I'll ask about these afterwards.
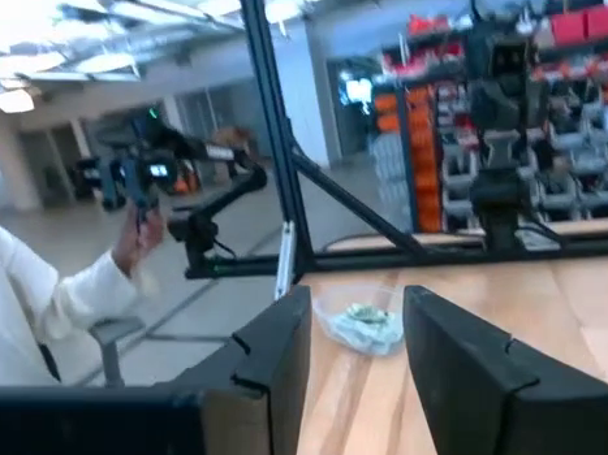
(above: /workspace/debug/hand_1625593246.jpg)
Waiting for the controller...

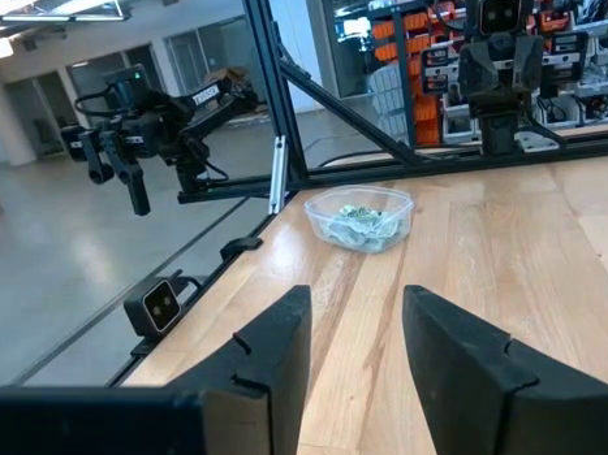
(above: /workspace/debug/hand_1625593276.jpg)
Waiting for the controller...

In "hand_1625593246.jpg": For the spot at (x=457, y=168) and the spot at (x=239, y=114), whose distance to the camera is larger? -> The spot at (x=239, y=114), I'd say.
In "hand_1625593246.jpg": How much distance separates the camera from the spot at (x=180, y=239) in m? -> I'd estimate 0.91 m.
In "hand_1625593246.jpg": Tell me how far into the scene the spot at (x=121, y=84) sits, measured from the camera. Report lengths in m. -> Estimated at 4.92 m.
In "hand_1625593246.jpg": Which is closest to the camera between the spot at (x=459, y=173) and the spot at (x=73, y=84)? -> The spot at (x=459, y=173) is the nearer one.
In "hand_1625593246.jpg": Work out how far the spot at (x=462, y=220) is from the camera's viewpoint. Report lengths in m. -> 2.31 m or so.
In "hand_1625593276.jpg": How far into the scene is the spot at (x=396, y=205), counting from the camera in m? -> Approximately 0.62 m.
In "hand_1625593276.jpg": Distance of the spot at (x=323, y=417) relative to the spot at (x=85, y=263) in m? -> Approximately 3.09 m.
